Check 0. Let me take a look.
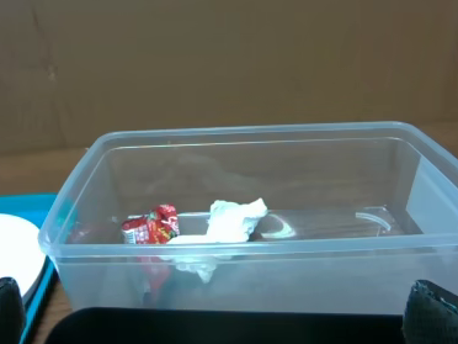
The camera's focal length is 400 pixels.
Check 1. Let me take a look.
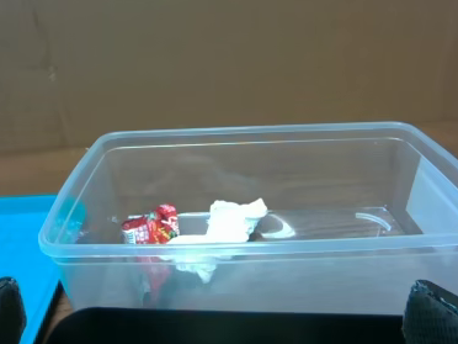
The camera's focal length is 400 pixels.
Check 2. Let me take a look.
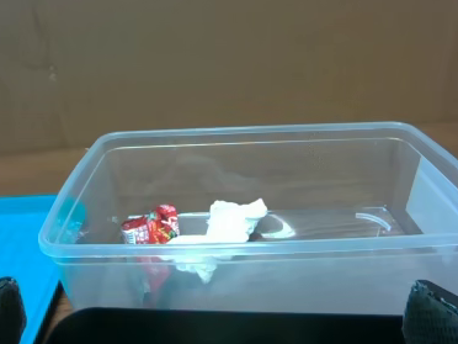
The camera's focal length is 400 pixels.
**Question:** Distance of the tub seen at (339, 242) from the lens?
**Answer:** About 24.4 cm.

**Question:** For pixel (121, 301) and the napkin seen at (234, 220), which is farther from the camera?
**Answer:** The napkin seen at (234, 220).

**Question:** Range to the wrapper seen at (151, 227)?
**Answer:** About 38.5 cm.

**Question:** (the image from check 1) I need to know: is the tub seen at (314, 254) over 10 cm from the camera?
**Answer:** Yes.

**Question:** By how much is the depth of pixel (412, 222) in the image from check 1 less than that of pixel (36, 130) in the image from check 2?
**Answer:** 20.5 cm.

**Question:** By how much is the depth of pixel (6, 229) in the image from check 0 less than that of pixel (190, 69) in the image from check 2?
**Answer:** 16.8 cm.

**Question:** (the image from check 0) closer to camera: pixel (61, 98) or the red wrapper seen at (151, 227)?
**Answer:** The red wrapper seen at (151, 227).

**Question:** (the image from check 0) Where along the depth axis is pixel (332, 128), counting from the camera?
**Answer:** About 40.1 cm.

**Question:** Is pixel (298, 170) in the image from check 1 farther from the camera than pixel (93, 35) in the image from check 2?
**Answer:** No.

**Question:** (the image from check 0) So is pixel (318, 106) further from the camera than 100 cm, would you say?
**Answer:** No.

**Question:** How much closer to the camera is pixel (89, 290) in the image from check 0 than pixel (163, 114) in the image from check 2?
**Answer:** 32.0 cm.

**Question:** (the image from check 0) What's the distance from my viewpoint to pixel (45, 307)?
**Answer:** About 31.7 cm.

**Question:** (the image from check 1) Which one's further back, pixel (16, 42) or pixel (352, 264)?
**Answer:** Pixel (16, 42).

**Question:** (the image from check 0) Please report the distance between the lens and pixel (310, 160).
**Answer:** About 41.3 cm.

